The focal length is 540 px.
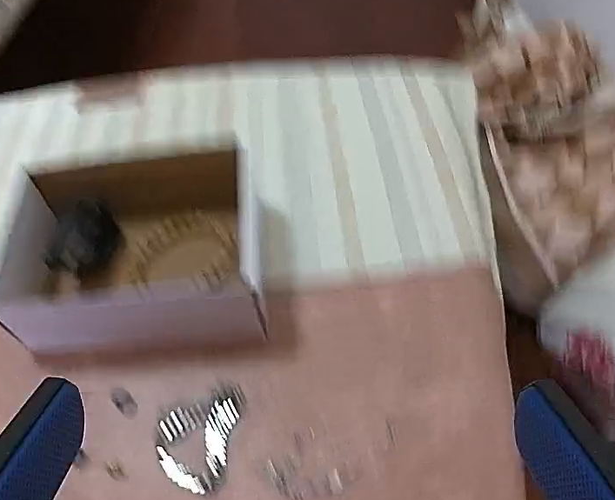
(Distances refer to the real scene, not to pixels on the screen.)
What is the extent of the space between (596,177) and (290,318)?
22.53 inches

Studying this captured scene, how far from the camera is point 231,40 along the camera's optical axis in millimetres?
1326

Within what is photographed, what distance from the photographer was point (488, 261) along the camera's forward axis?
0.389 m

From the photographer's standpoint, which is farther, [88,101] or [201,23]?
[201,23]

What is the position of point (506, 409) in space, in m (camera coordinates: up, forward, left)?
(-0.103, 0.319, -0.128)

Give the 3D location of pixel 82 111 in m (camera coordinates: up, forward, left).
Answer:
(0.141, 0.506, 0.232)

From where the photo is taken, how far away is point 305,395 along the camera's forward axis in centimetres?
33.4

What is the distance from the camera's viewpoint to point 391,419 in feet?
1.055

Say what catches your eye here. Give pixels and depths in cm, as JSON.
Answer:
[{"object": "box", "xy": [137, 310], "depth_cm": 31.2}]

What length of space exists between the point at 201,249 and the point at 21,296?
140 millimetres

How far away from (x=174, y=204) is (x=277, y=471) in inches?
8.51

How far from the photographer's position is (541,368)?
30.87 inches

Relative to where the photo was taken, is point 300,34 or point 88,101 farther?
point 300,34

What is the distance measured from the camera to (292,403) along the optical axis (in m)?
0.331

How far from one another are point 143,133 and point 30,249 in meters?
0.165

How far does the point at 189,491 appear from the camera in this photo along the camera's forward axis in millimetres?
300

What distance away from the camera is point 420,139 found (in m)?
0.457
